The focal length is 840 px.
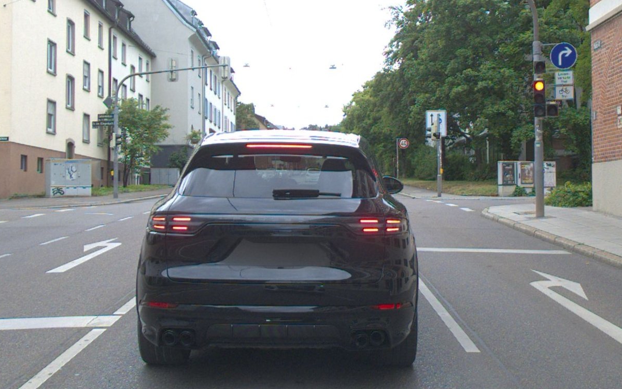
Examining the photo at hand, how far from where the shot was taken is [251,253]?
535 cm

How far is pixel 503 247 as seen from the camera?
47.3ft

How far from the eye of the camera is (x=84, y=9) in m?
48.5

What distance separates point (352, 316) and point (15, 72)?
3528 centimetres

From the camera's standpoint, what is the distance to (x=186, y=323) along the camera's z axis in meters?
5.38

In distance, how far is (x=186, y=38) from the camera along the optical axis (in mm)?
68392

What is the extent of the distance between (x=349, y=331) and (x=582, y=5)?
823 inches

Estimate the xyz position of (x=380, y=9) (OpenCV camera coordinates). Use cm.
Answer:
(462, -1174, 5507)

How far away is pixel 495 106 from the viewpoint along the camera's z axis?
131 feet

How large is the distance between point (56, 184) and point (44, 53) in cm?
720

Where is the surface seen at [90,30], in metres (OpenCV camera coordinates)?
(-13.10, -9.30, 49.94)

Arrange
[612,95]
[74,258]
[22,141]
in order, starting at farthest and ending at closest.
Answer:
[22,141], [612,95], [74,258]

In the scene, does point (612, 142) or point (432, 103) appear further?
point (432, 103)

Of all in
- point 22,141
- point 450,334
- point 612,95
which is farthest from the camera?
point 22,141

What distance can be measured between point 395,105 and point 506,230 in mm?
38207

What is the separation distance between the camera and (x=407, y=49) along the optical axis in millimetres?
50546

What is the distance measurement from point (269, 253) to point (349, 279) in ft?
1.74

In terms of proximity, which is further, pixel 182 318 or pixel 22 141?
pixel 22 141

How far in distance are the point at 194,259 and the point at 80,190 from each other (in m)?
34.9

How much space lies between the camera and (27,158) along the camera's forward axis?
39418 millimetres

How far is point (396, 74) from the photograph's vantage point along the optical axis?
55141 millimetres

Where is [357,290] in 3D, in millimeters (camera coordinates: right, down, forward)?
(300, 585, 5380)

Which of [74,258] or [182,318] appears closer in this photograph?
[182,318]
